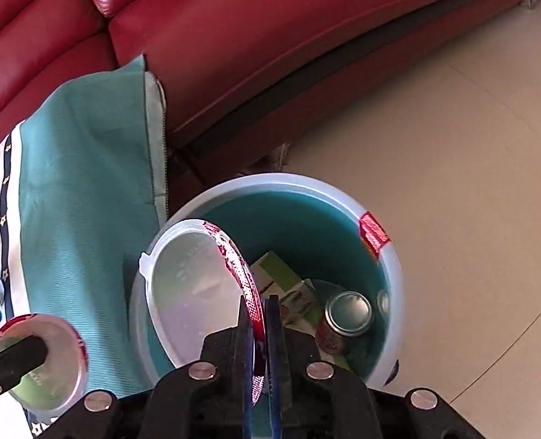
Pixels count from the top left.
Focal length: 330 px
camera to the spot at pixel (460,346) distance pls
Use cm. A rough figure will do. I'd estimate 53 centimetres.
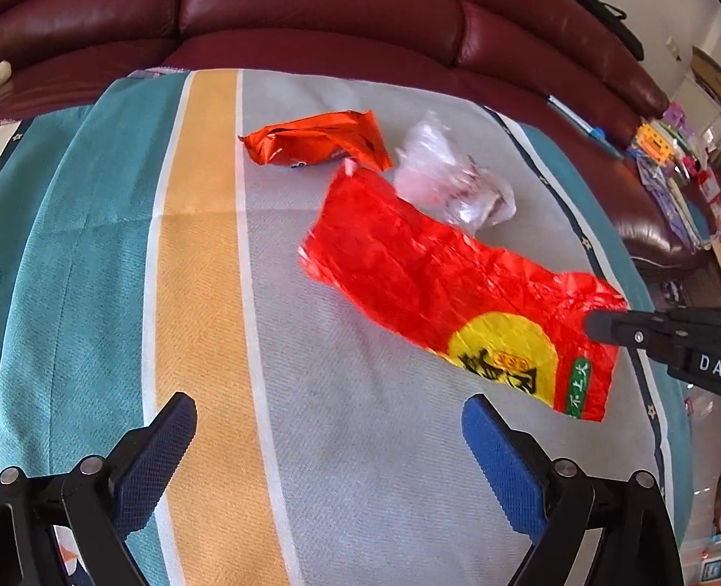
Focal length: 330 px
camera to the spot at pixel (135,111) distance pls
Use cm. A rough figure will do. I'd estimate 21 centimetres.
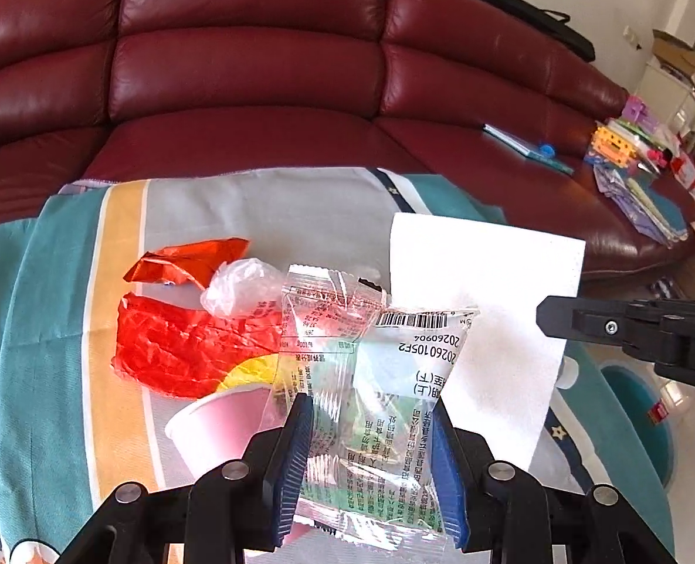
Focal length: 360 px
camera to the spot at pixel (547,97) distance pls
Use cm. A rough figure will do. I'd estimate 114 centimetres.
